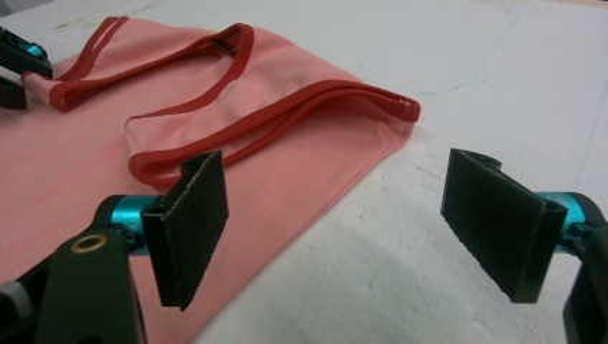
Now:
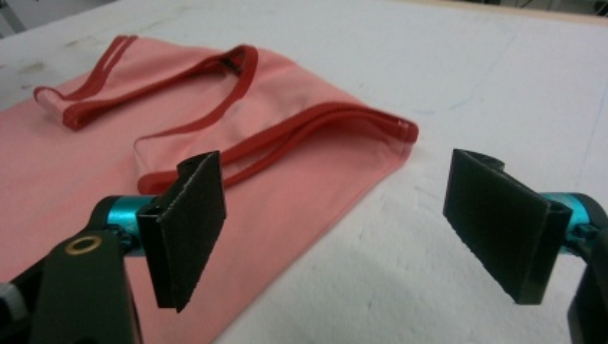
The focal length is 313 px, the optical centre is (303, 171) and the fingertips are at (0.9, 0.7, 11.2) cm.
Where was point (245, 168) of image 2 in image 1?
[242, 148]
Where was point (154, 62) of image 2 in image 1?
[145, 43]
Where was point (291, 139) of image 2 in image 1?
[289, 118]
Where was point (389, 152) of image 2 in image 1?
[390, 131]
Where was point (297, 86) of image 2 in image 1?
[295, 65]
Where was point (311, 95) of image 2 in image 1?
[310, 73]
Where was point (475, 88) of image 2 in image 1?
[477, 69]
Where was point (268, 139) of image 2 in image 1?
[265, 119]
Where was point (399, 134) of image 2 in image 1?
[400, 112]
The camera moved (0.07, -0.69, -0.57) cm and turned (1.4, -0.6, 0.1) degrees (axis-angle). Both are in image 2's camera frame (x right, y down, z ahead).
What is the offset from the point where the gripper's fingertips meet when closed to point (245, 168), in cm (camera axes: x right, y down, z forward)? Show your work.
Same point in image 1: (242, 148)
Lens distortion: small
Corrected for the turn = (242, 148) rotated by (-1.4, 0.6, -0.1) degrees = (245, 156)
Parallax in y = 156 - 168 = -12 px
Pixels from centre = 156 - 171 = -15 px
Depth = (focal length * move down - pixels from centre * move ahead) / parallax = (313 * (-0.69) - (-15) * (-0.57)) / (-12) = (-215.97 - 8.55) / (-12) = -224.52 / (-12) = 18.7 cm
Right of the camera = (x - centre x) * depth / focal length = (245 - 303) * 18.7 / 313 = -3.5 cm
Down from the camera = (y - centre y) * depth / focal length = (168 - 171) * 18.7 / 313 = -0.2 cm
Offset = (right, down, depth) - fingertips = (-3.5, -0.2, 18.7) - (0.9, 0.7, 11.2) = (-4.4, -0.9, 7.5) cm
Would the fingertips close on that exact spot? no
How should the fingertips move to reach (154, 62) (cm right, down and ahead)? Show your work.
Same point in image 1: (145, 43)
Lens distortion: small
Corrected for the turn = (145, 43) rotated by (-1.4, 0.6, -0.1) degrees = (150, 53)
Parallax in y = 53 - 62 = -9 px, too small to triangulate
Depth ≈ 28.6 cm
Right of the camera ≈ -13.8 cm
Down from the camera ≈ -10.1 cm
Offset = (right, down, depth) - fingertips = (-13.8, -10.1, 28.6) - (0.9, 0.7, 11.2) = (-14.7, -10.8, 17.4) cm
Would the fingertips close on that exact spot? no
